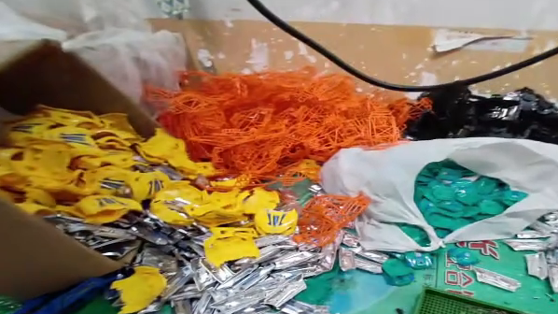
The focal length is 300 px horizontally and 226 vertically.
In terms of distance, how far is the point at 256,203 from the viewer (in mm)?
523

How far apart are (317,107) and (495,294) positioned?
60.0cm

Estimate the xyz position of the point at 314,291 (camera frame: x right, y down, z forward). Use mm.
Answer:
(40, 227, 348)

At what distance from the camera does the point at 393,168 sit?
0.468 metres

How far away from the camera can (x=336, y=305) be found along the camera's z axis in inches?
12.73

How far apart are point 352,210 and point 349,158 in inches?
5.90

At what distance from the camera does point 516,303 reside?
0.898 feet

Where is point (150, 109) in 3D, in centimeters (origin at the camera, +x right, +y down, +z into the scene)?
(-24.5, -11.3, 72.6)

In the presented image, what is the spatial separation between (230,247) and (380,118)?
1.401ft

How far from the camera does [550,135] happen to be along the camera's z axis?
1.763 ft

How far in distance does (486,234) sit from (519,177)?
0.551ft

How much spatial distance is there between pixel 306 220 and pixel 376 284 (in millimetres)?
182

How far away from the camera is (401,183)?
1.472 feet

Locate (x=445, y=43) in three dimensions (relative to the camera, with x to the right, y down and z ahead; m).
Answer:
(0.395, -0.357, 0.733)

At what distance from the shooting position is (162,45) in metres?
0.735

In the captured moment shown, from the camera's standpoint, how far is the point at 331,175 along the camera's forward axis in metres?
0.551

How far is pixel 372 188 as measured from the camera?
1.520ft
